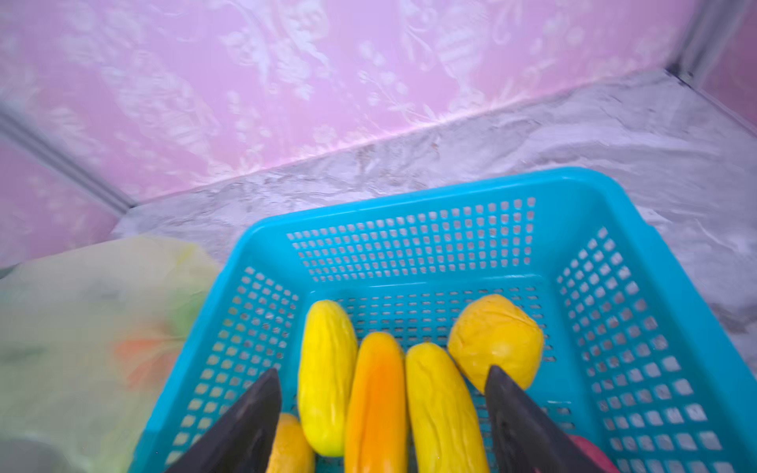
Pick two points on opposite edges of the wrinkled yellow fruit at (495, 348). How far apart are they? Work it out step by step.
Actual size ≈ 6.4 cm
Edge pixels: (469, 380), (525, 314)
Size in pixels = √((525 - 469)² + (380 - 314)²) = 87 px
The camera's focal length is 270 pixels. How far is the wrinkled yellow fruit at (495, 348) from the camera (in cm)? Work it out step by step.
Depth = focal length × actual size / size in pixels = 270 × 6.4 / 87 = 19.9 cm
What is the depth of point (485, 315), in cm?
21.1
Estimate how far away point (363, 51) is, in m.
0.43
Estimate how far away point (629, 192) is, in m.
0.30
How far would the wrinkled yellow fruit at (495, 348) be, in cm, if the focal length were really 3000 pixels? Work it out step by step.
Depth = focal length × actual size / size in pixels = 3000 × 6.4 / 87 = 220.7 cm
